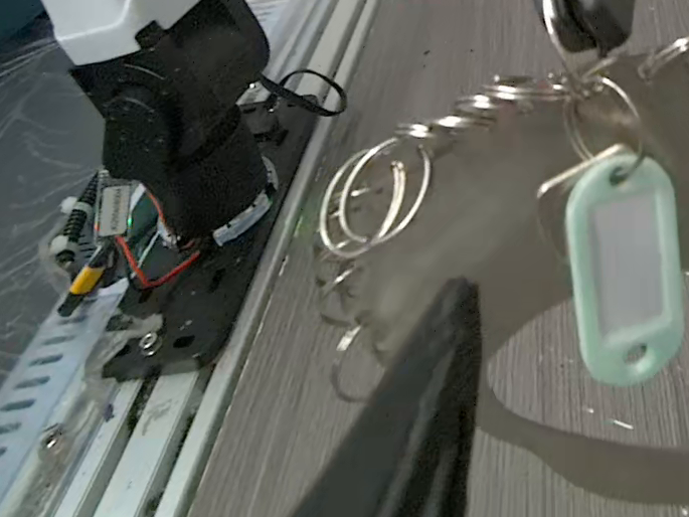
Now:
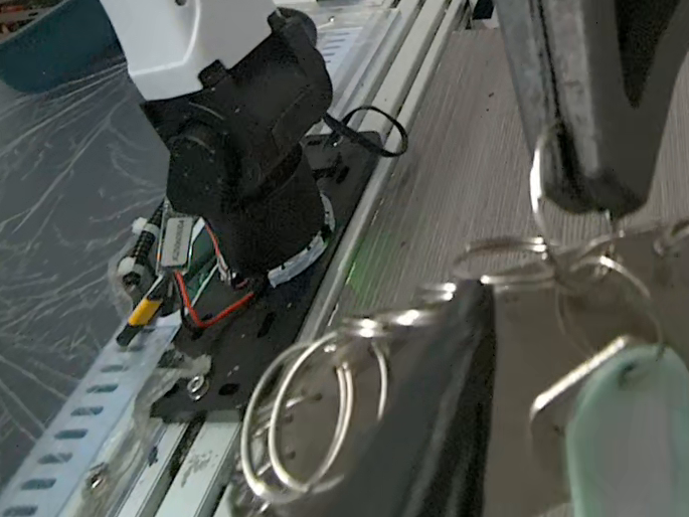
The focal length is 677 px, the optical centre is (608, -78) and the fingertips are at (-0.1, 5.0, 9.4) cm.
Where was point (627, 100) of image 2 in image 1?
out of view
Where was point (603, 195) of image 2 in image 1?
[597, 26]
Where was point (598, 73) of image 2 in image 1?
out of view
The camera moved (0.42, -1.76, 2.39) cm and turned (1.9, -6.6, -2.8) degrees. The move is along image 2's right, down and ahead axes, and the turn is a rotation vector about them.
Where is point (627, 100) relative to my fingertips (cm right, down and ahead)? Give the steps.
Same point in image 1: out of view, so can't triangulate
Estimated depth ≈ 11.3 cm
Right of the camera ≈ 0.3 cm
Down from the camera ≈ 2.8 cm
From the fingertips = (right, down, depth) - fingertips = (0.3, 2.8, 11.3) - (-0.1, 5.0, 9.4) = (0.4, -2.2, 1.9) cm
Between the fingers? no
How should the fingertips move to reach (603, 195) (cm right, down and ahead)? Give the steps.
Same point in image 1: (597, 26)
Lens distortion: small
With the camera's turn undone = (597, 26) rotated by (-1.9, 6.6, 2.8) degrees = (670, 51)
Shift in y = 51 - 195 = -144 px
Pixels from centre = 51 - (-78) = 129 px
Depth = (focal length * move down - pixels from centre * move ahead) / shift = (677 * (-1.76) - 129 * 2.39) / (-144) = (-1191.52 - 308.31) / (-144) = -1499.83 / (-144) = 10.4 cm
Right of the camera ≈ -0.1 cm
Down from the camera ≈ 3.9 cm
From the fingertips = (right, down, depth) - fingertips = (-0.1, 3.9, 10.4) - (-0.1, 5.0, 9.4) = (0.0, -1.1, 1.0) cm
Between the fingers? maybe
